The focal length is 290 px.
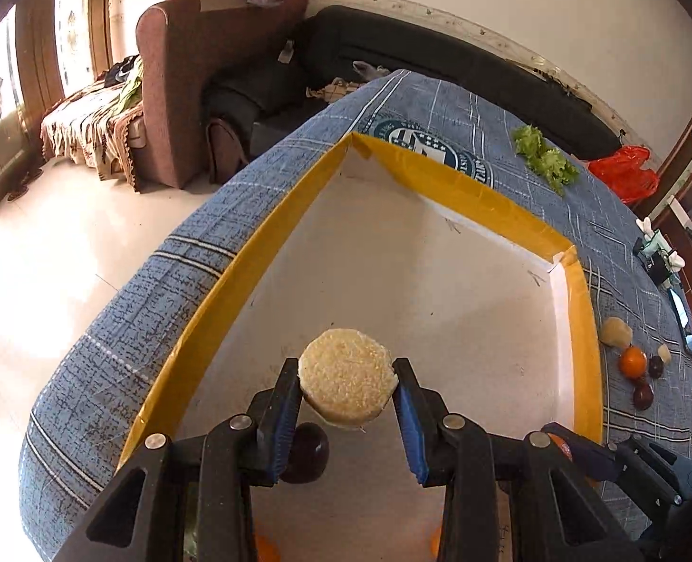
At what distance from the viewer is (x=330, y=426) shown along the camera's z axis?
0.415ft

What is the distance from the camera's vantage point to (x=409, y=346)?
0.16 metres

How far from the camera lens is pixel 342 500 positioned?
10.7 cm

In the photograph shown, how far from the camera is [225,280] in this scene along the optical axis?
0.12 meters

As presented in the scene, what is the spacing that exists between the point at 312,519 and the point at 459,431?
3.42 inches

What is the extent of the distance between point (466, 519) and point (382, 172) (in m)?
0.23

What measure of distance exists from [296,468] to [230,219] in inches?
6.02

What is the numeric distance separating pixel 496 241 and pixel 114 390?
0.29 m

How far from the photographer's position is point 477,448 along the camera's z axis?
0.196 ft

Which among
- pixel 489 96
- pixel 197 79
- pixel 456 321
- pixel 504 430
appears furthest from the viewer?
pixel 489 96

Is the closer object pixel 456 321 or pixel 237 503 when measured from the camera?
pixel 237 503

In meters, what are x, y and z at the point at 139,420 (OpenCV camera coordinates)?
(-0.073, 0.049, 0.075)

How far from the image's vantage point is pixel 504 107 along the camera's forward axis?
1.04 m

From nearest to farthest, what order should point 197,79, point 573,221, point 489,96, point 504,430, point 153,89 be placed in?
point 504,430 < point 573,221 < point 153,89 < point 197,79 < point 489,96

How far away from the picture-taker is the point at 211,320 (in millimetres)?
114

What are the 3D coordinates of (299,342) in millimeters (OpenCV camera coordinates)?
(-24, 32, 148)

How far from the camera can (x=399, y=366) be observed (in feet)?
0.34

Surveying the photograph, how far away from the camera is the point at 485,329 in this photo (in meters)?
0.18

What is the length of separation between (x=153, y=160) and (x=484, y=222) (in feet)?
4.54

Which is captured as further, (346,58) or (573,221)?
(346,58)

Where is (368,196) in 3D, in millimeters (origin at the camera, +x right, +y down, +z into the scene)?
(17, -65, 220)

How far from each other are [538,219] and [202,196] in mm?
1341

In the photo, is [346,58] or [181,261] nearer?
[181,261]
